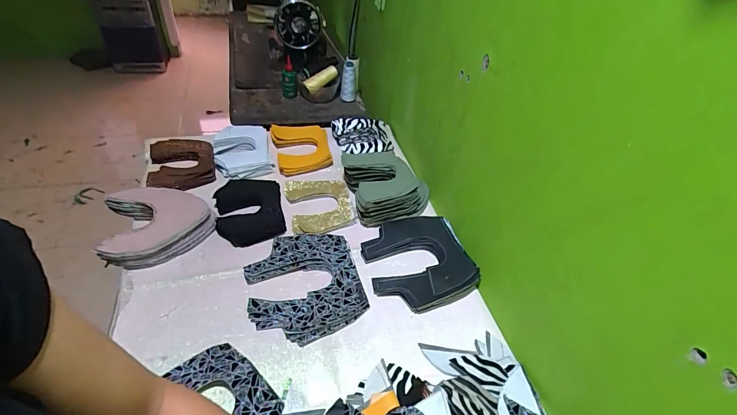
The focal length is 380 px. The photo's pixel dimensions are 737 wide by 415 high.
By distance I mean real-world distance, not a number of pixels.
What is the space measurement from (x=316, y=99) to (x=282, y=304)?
72.9 centimetres

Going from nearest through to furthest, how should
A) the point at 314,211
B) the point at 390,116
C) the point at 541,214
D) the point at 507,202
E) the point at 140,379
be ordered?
1. the point at 140,379
2. the point at 541,214
3. the point at 507,202
4. the point at 314,211
5. the point at 390,116

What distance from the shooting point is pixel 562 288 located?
52.4 centimetres

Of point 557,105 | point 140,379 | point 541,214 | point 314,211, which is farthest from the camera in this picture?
point 314,211

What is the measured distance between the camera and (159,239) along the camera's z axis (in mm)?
659

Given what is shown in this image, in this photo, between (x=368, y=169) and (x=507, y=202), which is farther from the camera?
(x=368, y=169)

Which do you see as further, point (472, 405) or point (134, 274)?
point (134, 274)

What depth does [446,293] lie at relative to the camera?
65.0cm

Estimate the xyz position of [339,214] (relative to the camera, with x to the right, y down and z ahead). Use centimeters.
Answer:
(-6.1, 1.5, 79.5)

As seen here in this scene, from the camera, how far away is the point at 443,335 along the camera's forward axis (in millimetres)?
618

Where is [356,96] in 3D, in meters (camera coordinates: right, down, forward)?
(-0.039, -0.354, 1.212)

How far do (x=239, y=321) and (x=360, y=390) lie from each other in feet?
0.726

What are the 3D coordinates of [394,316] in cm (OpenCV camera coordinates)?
(4.4, 18.6, 64.1)

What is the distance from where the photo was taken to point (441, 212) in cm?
79.5

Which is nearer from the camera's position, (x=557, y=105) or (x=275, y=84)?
(x=557, y=105)

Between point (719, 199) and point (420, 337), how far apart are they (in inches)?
16.71

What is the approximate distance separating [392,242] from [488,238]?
0.180 metres

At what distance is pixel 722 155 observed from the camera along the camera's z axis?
0.311 metres

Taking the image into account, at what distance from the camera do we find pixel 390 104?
1.138 metres

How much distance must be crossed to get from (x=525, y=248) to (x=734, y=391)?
30.8cm

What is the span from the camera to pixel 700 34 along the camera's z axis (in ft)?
1.037

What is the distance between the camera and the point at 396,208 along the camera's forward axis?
0.780 m

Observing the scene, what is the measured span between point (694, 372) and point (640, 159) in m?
0.202
